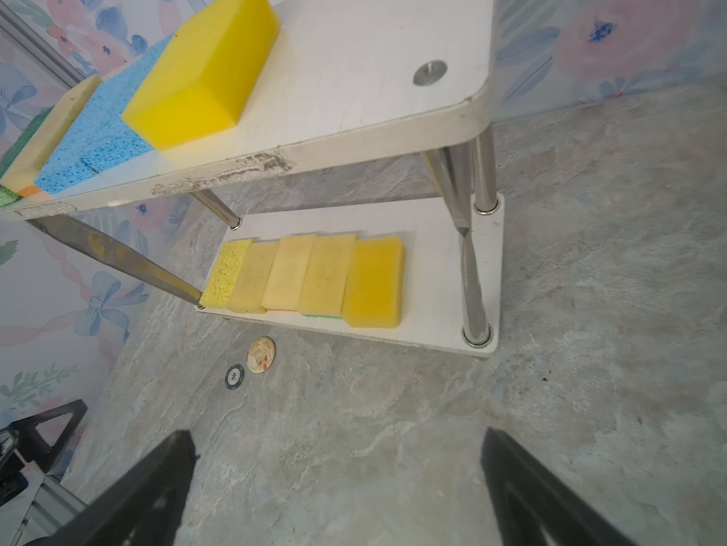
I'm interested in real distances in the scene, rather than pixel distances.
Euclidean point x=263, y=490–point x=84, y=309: 590 mm.
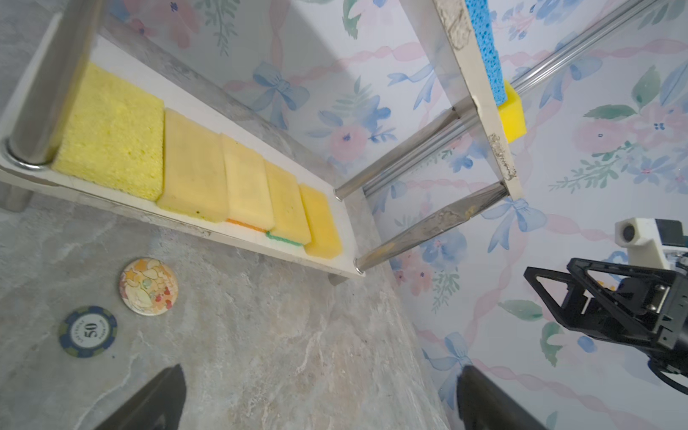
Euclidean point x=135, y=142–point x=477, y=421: 312 mm.
